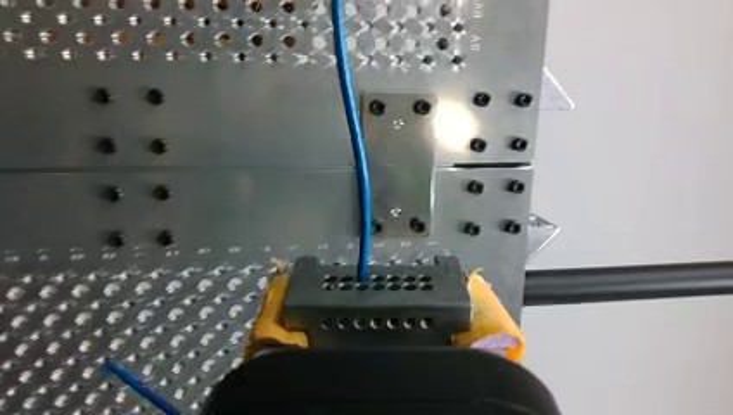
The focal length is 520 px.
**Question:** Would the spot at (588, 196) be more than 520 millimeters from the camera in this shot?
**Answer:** no

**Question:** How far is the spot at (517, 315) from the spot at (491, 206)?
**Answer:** About 89 millimeters apart.

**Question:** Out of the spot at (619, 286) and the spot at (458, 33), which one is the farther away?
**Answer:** The spot at (619, 286) is the more distant one.

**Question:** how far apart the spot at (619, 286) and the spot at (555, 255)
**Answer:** 62 millimeters or so.

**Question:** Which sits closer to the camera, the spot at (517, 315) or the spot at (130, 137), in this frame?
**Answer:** Looks like the spot at (130, 137).

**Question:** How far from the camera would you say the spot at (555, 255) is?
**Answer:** 435 millimeters.

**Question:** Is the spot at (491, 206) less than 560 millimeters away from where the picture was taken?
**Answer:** yes

